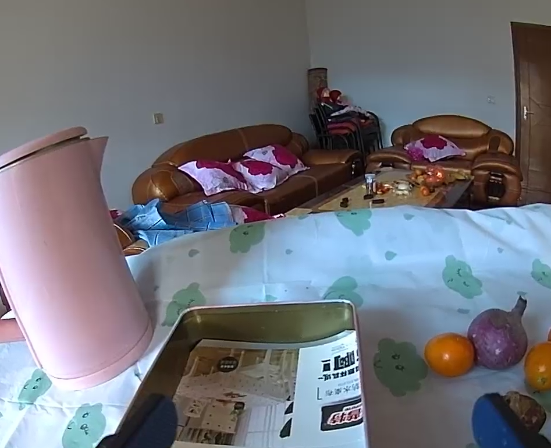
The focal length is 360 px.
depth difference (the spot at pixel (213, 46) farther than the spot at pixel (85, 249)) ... 9.4 feet
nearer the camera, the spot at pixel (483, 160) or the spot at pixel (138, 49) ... the spot at pixel (138, 49)
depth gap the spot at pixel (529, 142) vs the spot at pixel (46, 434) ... 10.1 feet
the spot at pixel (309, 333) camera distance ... 1.0 feet
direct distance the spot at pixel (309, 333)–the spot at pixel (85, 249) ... 0.7 feet
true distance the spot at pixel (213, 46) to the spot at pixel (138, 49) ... 2.8 feet
